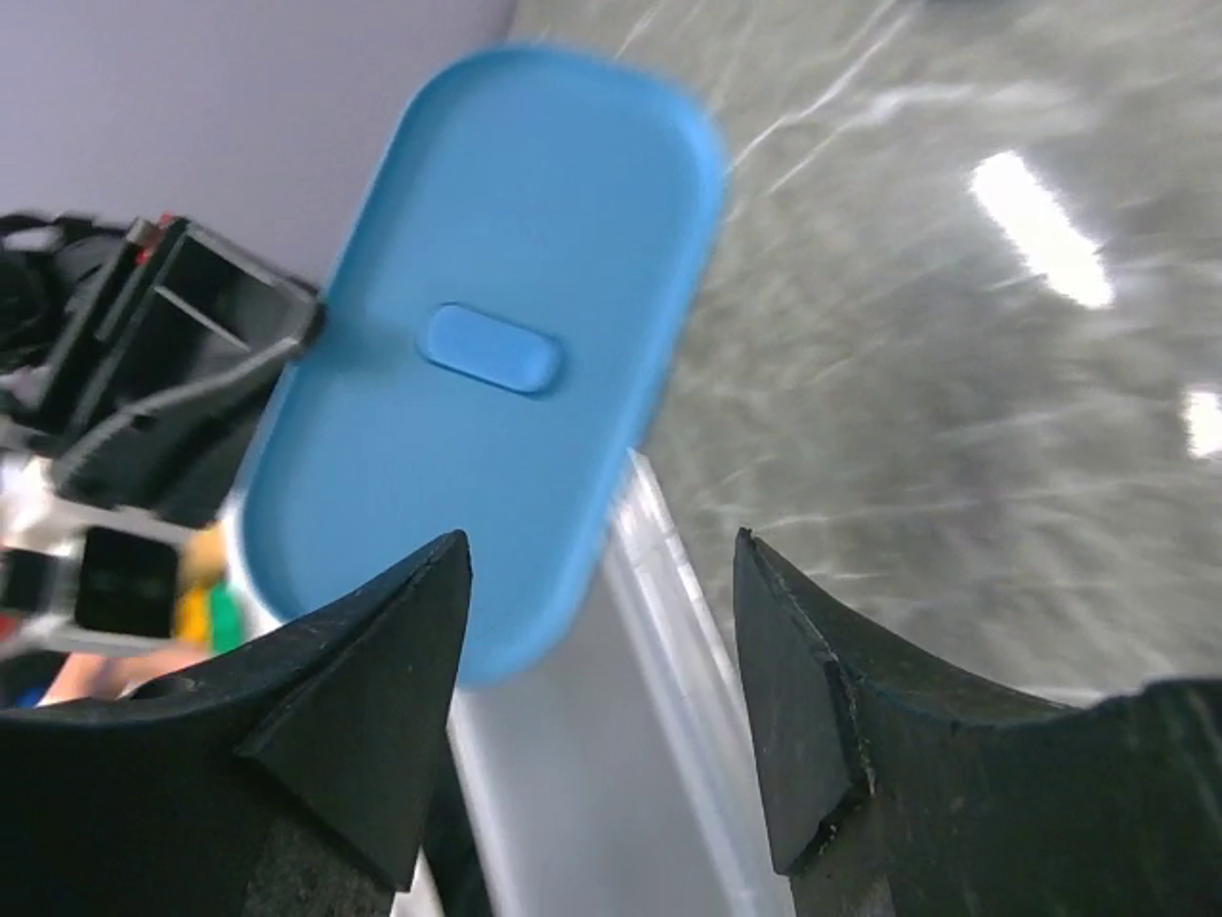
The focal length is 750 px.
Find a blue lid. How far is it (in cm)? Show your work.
Position in the image: (478, 386)
Opposite edges: (327, 295), (649, 416)
Span in pixels = sqrt((649 - 327)^2 + (416 - 295)^2) = 344 px
Real span ≈ 10.2 cm
Distance = focal length * real span / span in pixels = 750 * 10.2 / 344 = 22.2 cm
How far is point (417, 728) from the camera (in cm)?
11.3
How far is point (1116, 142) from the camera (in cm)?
25.5
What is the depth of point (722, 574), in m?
0.455
